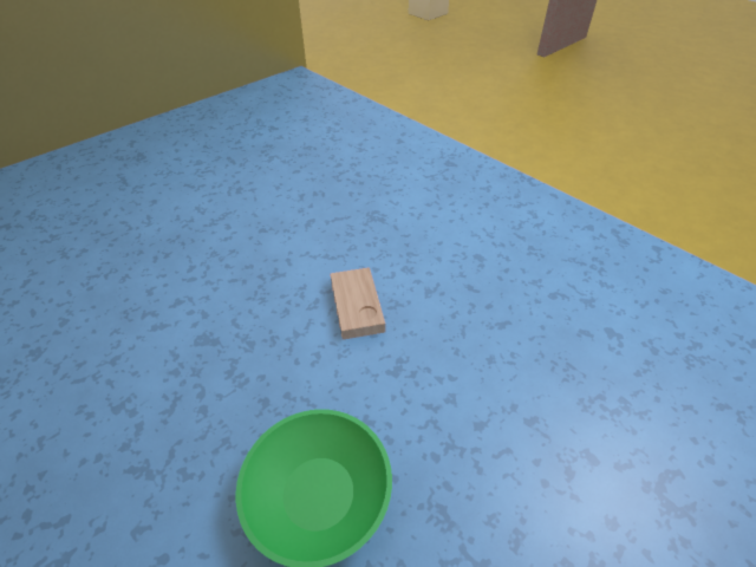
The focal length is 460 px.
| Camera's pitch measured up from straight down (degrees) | 44 degrees |
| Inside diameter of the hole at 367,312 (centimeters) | 1.8cm |
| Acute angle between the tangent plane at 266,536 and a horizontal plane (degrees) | 50 degrees |
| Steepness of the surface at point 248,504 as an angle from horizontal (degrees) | 53 degrees |
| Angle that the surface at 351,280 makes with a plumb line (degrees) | 90 degrees |
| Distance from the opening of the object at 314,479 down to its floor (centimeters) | 2.5cm |
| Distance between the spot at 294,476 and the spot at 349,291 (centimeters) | 18.7cm |
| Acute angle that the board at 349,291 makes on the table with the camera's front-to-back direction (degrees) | 11 degrees |
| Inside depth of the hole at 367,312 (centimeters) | 0.4cm |
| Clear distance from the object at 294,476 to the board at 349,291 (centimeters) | 9.1cm |
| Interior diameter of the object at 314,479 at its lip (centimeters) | 10.2cm |
